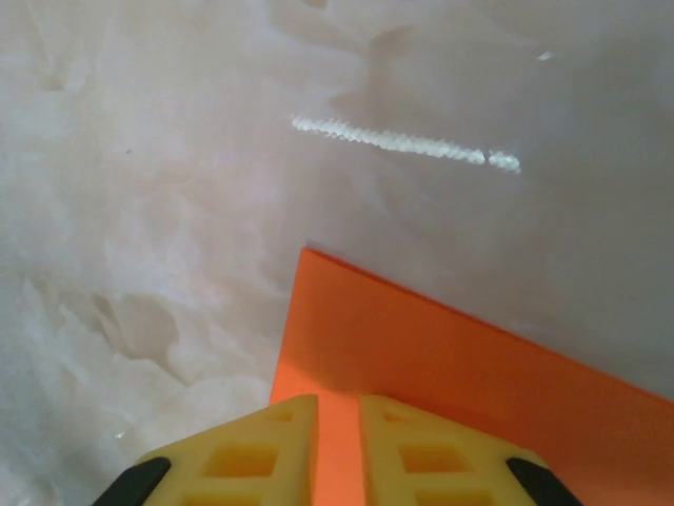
How far ahead of your fingertips is the orange paper at x=361, y=334, counting only the way the gripper faces (inches)? Format: JSON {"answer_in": 0.3}
Which way, and how far, should the hand shift sideways to be centered on the orange paper at x=361, y=334 (inches)? Format: JSON Positive means right. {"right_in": 0.2}
